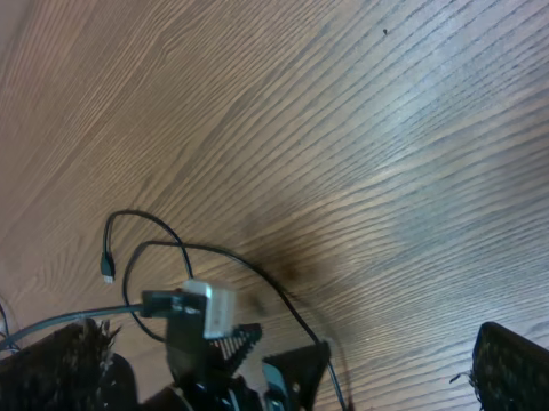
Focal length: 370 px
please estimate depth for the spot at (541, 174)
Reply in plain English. That's 24.6 cm.
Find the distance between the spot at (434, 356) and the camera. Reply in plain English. It's roughly 32.5 cm from the lens.
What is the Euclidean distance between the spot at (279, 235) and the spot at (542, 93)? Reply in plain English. Around 24.4 cm, point to point.
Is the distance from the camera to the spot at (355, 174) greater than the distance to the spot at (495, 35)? yes
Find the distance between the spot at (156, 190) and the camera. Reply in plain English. Close to 44.2 cm.
